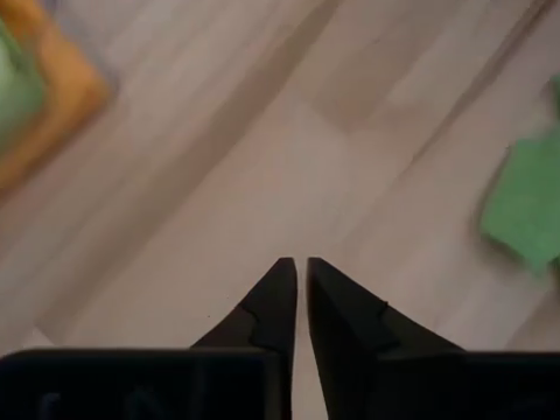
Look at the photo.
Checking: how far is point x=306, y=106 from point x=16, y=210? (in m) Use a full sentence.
Going straight from point x=306, y=106 to point x=16, y=210 covers 0.242 m.
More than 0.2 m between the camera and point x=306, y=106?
yes
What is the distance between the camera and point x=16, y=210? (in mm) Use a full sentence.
Point x=16, y=210 appears at a camera distance of 290 mm.
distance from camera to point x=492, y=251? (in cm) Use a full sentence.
Point x=492, y=251 has a depth from the camera of 27.5 cm.
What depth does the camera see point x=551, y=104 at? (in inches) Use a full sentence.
Point x=551, y=104 sits 11.4 in from the camera.
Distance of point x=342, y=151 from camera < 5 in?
no
